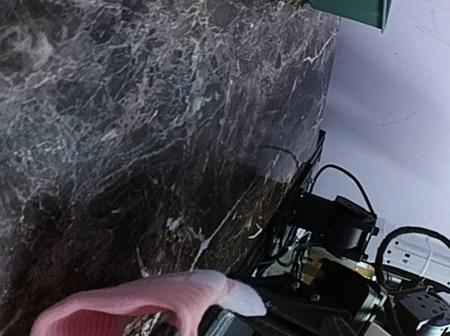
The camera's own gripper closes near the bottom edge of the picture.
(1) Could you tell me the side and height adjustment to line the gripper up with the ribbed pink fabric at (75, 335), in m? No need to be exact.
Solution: 0.07 m to the left and 0.03 m down
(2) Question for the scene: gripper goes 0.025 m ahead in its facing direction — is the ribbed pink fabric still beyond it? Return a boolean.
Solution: false
